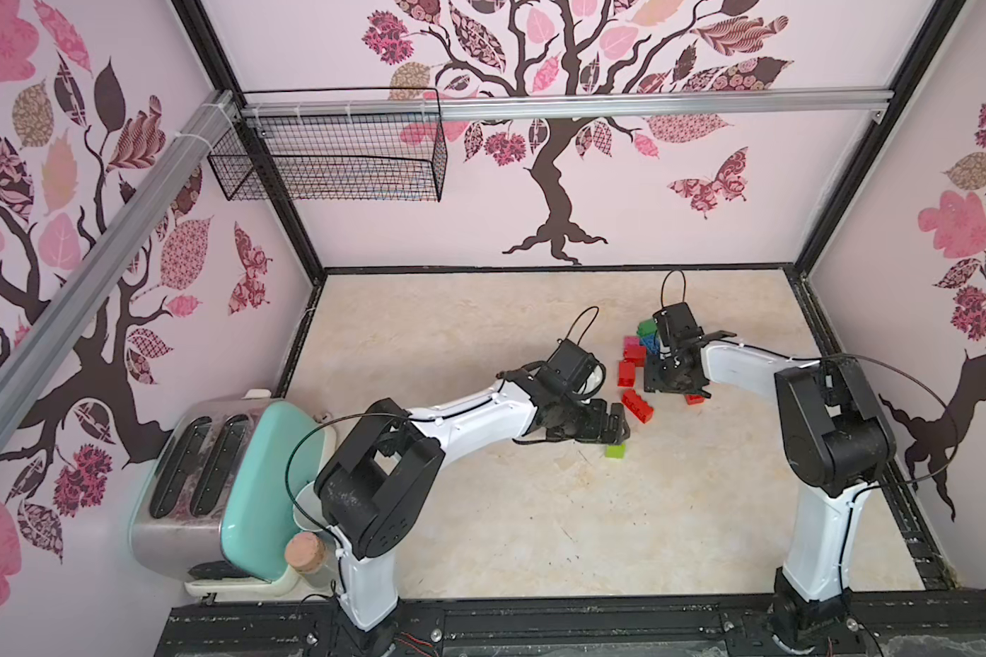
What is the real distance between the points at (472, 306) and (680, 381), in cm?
51.4
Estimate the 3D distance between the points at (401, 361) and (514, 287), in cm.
31.9
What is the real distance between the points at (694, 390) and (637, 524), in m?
0.255
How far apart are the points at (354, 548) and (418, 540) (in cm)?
37.5
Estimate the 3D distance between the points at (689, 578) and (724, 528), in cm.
10.4
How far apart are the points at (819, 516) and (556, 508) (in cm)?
42.8
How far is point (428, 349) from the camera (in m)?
1.088
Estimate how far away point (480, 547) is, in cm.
83.9
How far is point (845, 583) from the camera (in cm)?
63.7
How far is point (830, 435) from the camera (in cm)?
53.6
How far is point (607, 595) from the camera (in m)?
0.797
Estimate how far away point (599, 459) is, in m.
0.932
